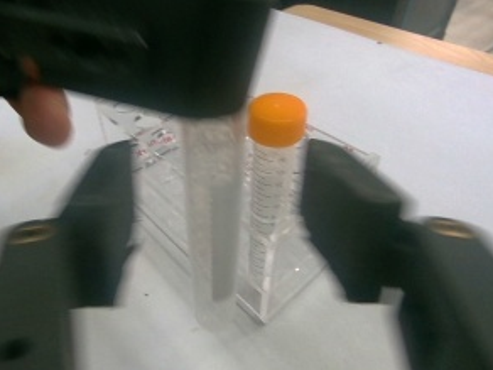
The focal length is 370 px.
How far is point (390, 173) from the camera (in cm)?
27.4
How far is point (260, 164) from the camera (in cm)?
14.2
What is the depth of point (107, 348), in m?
0.192
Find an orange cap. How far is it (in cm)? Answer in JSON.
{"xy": [277, 108], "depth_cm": 13.0}
